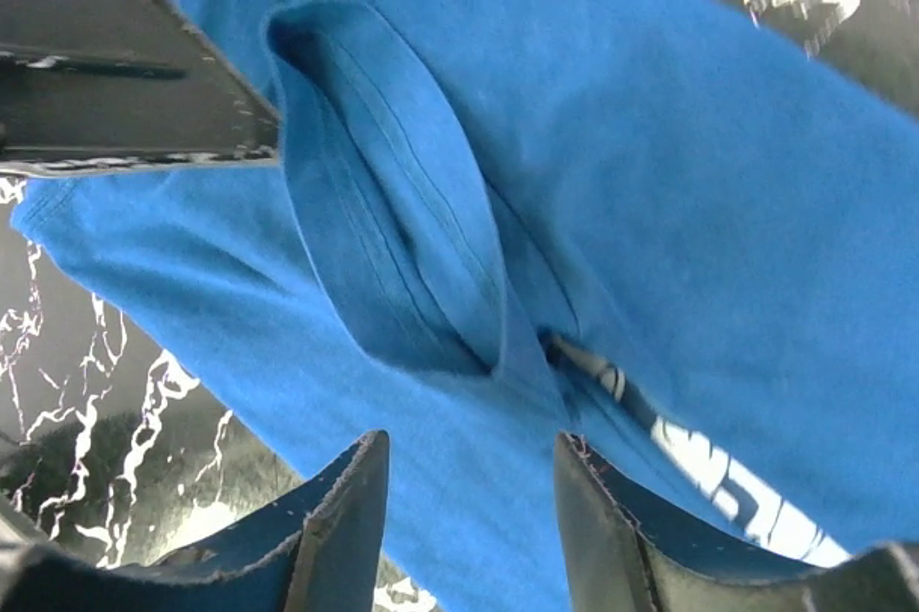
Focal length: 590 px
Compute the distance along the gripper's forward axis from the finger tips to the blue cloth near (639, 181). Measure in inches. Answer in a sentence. The gripper's remaining advance to be level with the blue cloth near (639, 181) is 2.6 inches.
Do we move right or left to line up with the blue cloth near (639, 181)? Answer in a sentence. To grasp the blue cloth near (639, 181), the jaws have to slide right.
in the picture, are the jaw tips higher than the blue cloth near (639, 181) No.
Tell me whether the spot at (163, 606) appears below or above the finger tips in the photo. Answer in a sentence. In the photo, the spot at (163, 606) is below the finger tips.
